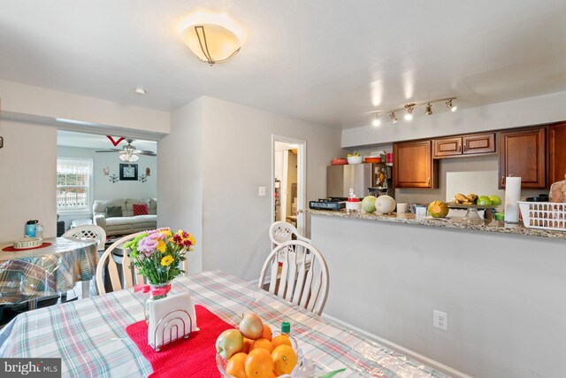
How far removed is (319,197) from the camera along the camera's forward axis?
173 inches

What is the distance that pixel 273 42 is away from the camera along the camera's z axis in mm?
1896

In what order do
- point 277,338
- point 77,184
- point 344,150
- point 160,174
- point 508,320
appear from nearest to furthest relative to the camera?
1. point 277,338
2. point 508,320
3. point 160,174
4. point 344,150
5. point 77,184

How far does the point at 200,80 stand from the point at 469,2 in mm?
2124

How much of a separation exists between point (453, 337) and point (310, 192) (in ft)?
8.87

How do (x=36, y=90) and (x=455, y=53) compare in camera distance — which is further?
(x=36, y=90)

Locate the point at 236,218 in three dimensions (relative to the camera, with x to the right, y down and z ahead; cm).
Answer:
(-58, 37, 335)

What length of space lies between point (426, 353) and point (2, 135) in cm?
447

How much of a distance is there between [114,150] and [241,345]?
657 centimetres

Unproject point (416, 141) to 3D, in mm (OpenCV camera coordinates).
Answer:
(1970, -702, 3932)

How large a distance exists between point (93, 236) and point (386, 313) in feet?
10.3

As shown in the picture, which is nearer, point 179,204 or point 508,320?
point 508,320

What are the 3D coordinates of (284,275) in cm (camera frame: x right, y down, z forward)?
(1, 51, 157)

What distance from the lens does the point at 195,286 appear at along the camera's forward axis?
1.58 meters

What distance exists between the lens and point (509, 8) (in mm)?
1513

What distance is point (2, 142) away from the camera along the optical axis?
8.34ft

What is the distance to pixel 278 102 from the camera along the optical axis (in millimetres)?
3219

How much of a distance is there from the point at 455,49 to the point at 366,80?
74 cm

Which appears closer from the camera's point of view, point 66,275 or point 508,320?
point 508,320

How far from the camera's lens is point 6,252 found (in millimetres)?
2338

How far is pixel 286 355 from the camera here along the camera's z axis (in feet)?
2.25

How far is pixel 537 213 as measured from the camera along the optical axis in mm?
1507

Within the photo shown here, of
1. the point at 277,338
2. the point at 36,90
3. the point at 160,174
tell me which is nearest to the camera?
the point at 277,338
